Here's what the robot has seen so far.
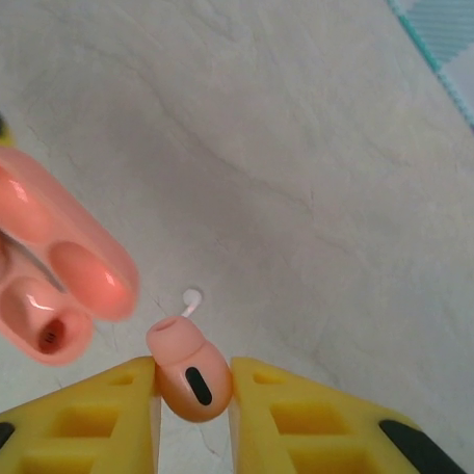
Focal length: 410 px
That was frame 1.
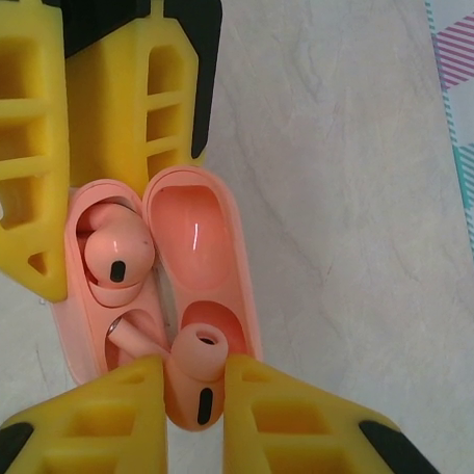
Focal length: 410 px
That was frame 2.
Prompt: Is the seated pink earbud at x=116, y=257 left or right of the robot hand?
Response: left

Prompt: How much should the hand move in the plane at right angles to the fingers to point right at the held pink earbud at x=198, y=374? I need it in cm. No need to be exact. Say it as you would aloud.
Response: zero centimetres right / one centimetre up

